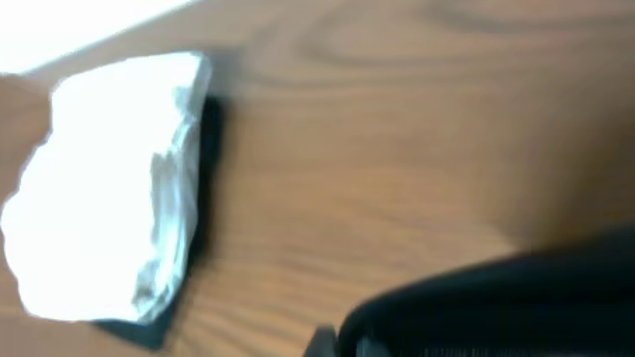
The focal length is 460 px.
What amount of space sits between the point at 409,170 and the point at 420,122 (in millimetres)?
32

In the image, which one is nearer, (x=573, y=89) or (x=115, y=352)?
(x=573, y=89)

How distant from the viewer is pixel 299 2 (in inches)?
15.46

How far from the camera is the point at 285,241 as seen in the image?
33.3cm

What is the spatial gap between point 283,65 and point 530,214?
0.767 ft

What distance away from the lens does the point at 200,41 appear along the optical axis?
1.525 ft

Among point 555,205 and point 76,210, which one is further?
point 76,210

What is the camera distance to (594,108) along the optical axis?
23.3 cm

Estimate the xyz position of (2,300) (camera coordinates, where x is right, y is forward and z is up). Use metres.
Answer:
(-0.379, 0.566, -0.147)

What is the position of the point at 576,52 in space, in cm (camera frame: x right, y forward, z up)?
(14.5, 24.7, 7.0)

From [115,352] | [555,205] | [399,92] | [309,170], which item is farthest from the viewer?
[115,352]

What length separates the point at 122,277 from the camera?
31.5 cm

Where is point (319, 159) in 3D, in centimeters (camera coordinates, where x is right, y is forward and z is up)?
(0.2, 33.5, 1.4)

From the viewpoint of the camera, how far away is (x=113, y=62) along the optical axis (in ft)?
1.84

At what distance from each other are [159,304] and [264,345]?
78mm

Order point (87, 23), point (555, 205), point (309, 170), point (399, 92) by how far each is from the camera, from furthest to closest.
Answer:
point (87, 23)
point (309, 170)
point (399, 92)
point (555, 205)

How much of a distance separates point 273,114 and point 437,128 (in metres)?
0.14

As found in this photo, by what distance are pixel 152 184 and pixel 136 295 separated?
0.08m

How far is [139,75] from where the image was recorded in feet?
1.29

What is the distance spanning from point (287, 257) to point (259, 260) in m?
0.03

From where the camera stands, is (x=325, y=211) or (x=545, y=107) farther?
(x=325, y=211)

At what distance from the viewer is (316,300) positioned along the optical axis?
0.30 metres

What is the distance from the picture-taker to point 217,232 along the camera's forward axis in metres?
0.38
